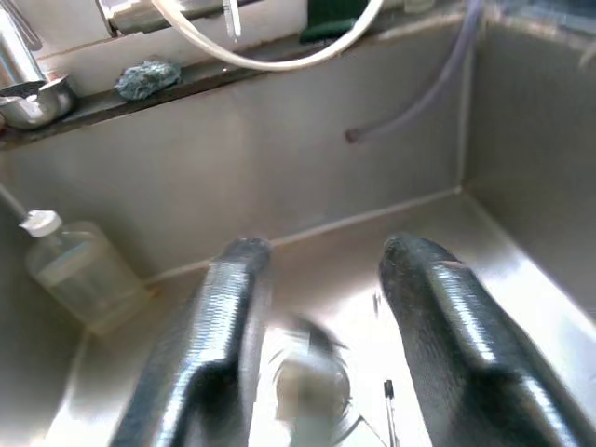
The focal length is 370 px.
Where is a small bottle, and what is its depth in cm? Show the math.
Location: (73, 261)
Endpoints: (28, 215), (130, 316)
Apparent size = √((130 − 28)² + (316 − 215)²) = 144 px
Physical size ≈ 16.6 cm
Distance = focal length × physical size ÷ apparent size = 370 × 16.6 ÷ 144 = 42.7 cm
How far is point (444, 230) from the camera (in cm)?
46.0
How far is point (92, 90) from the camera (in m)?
0.403
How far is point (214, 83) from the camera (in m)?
0.366
